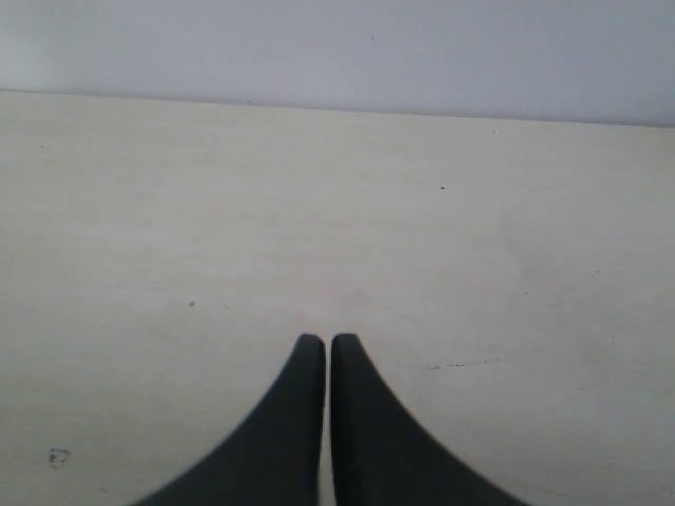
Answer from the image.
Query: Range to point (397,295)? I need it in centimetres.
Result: ~38.6 cm
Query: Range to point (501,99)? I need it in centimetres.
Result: ~64.6 cm
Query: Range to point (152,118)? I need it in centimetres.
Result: ~63.1 cm
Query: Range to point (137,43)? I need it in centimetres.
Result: ~63.6 cm
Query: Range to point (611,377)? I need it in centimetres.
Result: ~33.4 cm
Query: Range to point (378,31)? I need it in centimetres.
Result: ~60.1 cm
